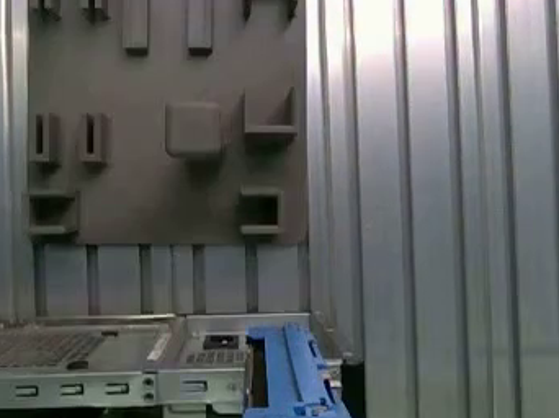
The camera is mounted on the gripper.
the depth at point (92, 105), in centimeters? 47.2 centimeters
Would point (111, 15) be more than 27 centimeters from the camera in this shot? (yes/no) yes
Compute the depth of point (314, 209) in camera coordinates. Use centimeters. 49.2 centimeters
